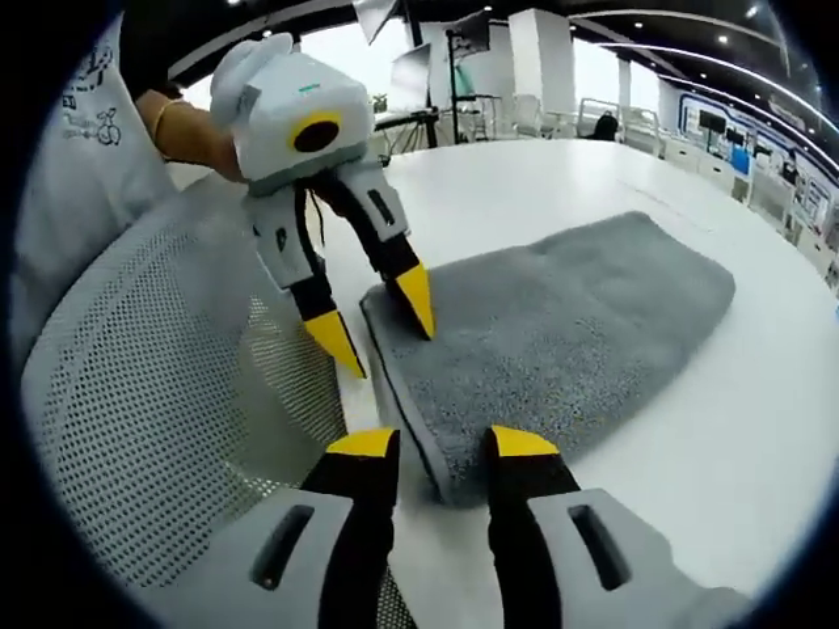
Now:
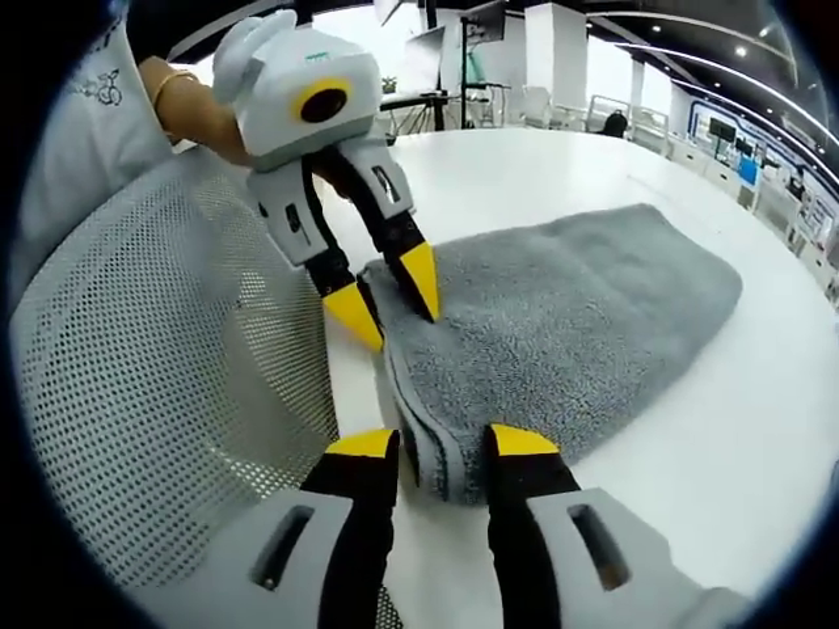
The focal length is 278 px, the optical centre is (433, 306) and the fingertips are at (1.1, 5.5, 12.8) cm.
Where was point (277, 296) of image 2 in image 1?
[278, 320]
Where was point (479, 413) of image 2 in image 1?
[477, 420]
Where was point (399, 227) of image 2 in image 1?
[395, 249]
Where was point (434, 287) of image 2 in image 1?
[429, 308]
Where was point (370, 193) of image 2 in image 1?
[366, 216]
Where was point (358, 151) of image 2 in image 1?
[353, 175]
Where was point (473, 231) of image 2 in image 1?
[467, 253]
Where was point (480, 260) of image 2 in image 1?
[474, 281]
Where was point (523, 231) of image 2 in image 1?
[515, 251]
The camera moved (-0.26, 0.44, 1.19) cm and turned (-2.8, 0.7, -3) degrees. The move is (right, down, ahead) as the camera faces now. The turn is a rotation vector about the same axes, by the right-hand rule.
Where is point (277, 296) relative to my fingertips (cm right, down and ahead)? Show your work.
Same point in image 1: (278, 320)
Lens distortion: too large to triangulate
Depth by eye ~ 17.6 cm
Right of the camera ~ -11.2 cm
Down from the camera ~ -0.7 cm
Offset = (right, down, depth) - fingertips = (-11.2, -0.7, 17.6) - (1.1, 5.5, 12.8) = (-12.3, -6.2, 4.8) cm
Between the fingers? no
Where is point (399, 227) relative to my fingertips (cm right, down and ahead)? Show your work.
Same point in image 1: (395, 249)
Lens distortion: too large to triangulate
Depth by eye ~ 15.9 cm
Right of the camera ~ -2.0 cm
Down from the camera ~ -4.7 cm
Offset = (right, down, depth) - fingertips = (-2.0, -4.7, 15.9) - (1.1, 5.5, 12.8) = (-3.1, -10.2, 3.1) cm
Between the fingers? no
